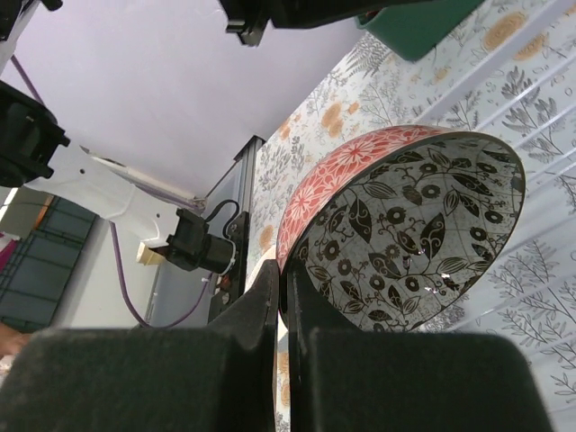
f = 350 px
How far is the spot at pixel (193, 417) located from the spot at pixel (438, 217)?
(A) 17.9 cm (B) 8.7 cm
A
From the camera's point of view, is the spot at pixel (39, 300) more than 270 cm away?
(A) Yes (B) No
B
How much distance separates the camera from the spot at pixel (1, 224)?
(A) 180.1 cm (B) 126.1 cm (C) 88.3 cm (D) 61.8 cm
C
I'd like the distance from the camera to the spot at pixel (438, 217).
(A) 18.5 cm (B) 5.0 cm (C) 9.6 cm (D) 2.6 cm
A
